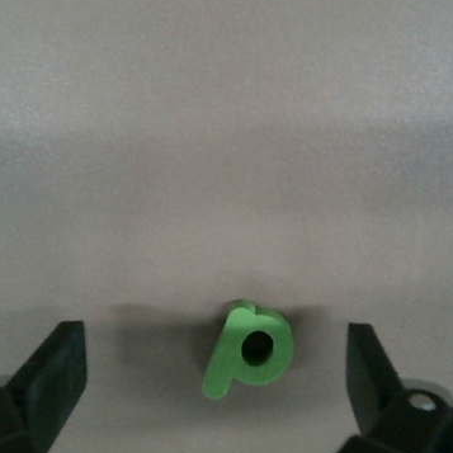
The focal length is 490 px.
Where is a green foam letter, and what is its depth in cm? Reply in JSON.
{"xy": [251, 354], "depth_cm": 16.3}
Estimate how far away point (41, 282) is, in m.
0.162
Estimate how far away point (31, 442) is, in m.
0.087
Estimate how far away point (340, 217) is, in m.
0.163
